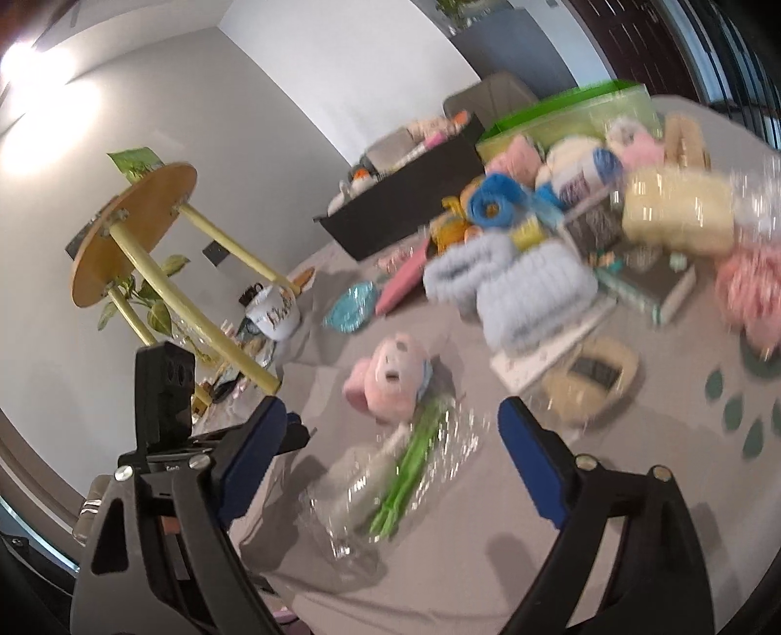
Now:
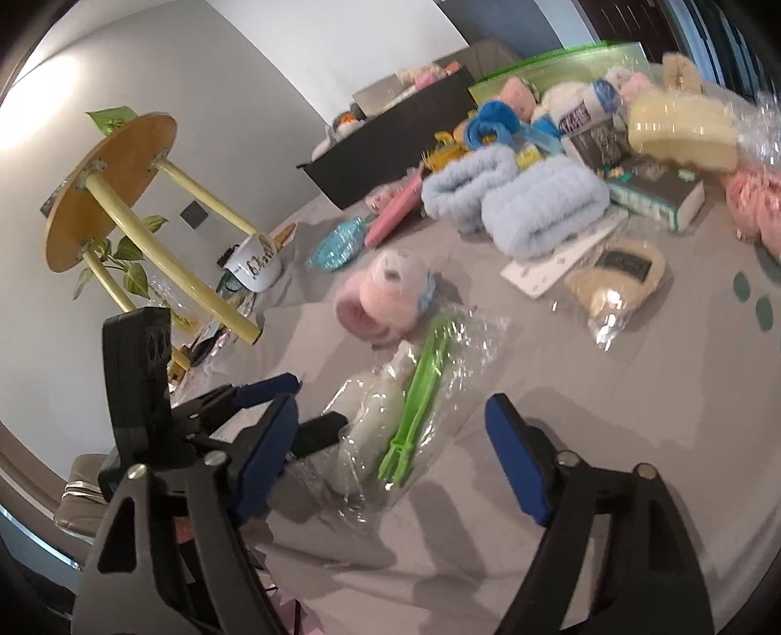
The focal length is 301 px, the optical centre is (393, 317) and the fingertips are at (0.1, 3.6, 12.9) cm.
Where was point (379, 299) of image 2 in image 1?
[379, 393]
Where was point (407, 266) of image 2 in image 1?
[406, 363]
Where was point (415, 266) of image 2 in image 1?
[414, 359]
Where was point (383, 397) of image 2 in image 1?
[379, 468]
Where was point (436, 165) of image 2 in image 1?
[441, 238]
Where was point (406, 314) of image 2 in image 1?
[403, 412]
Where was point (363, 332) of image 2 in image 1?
[368, 411]
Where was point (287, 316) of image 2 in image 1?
[304, 375]
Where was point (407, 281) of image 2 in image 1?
[405, 380]
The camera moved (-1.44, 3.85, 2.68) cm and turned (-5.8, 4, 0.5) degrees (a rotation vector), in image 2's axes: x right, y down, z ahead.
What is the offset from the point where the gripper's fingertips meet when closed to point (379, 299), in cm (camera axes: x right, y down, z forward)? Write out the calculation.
Match in image 1: (379, 393)
Lens distortion: small
Without the rotation = (379, 393) rotated by (5.8, -4, -0.5) degrees = (359, 362)
Disparity in y = 362 - 299 = 63 px
Pixels from centre = 362 - 317 = 45 px
Depth = (focal length · move down - pixels from centre · move ahead) / disparity = (301 · 3.85 - 45 · 2.68) / 63 = (1158.85 - 120.6) / 63 = 1038.25 / 63 = 16.5 cm
Right of the camera = (x - centre x) · depth / focal length = (379 - 393) · 16.5 / 301 = -0.8 cm
Down from the camera = (y - centre y) · depth / focal length = (299 - 317) · 16.5 / 301 = -1.0 cm
Offset = (right, down, depth) - fingertips = (-0.8, -1.0, 16.5) - (0.1, 3.6, 12.9) = (-0.9, -4.6, 3.6) cm
Would closing now pinch that exact spot? no
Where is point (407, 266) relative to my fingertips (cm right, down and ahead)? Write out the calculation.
Match in image 1: (406, 363)
Lens distortion: small
Without the rotation = (406, 363) rotated by (5.8, -4, -0.5) degrees = (385, 332)
Disparity in y = 332 - 266 = 66 px
Pixels from centre = 332 - 317 = 15 px
Depth = (focal length · move down - pixels from centre · move ahead) / disparity = (301 · 3.85 - 15 · 2.68) / 66 = (1158.85 - 40.2) / 66 = 1118.65 / 66 = 16.9 cm
Right of the camera = (x - centre x) · depth / focal length = (407 - 393) · 16.9 / 301 = 0.8 cm
Down from the camera = (y - centre y) · depth / focal length = (266 - 317) · 16.9 / 301 = -2.9 cm
Offset = (right, down, depth) - fingertips = (0.8, -2.9, 16.9) - (0.1, 3.6, 12.9) = (0.7, -6.5, 4.0) cm
Would closing now pinch that exact spot? no
